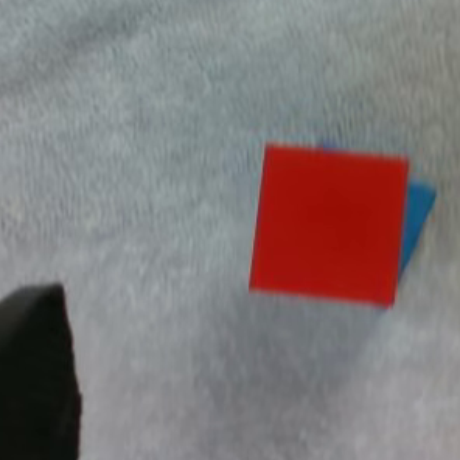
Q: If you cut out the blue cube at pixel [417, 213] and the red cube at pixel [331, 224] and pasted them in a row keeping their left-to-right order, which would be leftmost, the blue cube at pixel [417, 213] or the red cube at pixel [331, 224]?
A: The red cube.
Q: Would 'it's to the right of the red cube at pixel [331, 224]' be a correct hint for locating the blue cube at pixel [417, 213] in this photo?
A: Yes.
